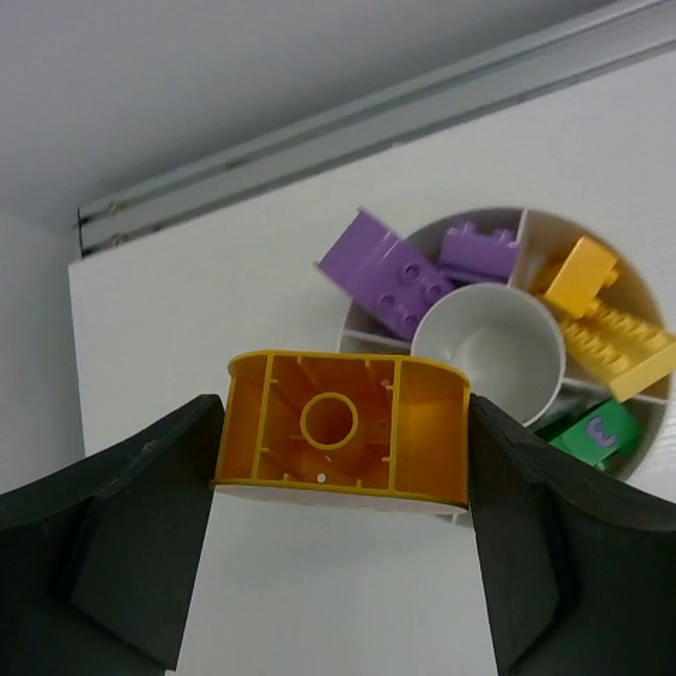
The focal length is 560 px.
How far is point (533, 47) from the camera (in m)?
0.375
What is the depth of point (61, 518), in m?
0.072
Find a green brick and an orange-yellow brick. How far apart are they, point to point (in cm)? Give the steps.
Green brick: pixel (590, 434), depth ≈ 23.7 cm
Orange-yellow brick: pixel (580, 275), depth ≈ 23.6 cm
Offset across the image ≈ 6.9 cm
Depth offset = 23.7 - 23.6 = 0.1 cm
Distance = √(offset across the image² + depth offset²) = √(6.9² + 0.1²) = 6.9 cm
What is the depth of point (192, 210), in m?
0.445
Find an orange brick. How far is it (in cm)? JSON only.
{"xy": [330, 440], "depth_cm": 12.9}
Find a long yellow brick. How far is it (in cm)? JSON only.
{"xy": [626, 349], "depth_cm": 21.4}
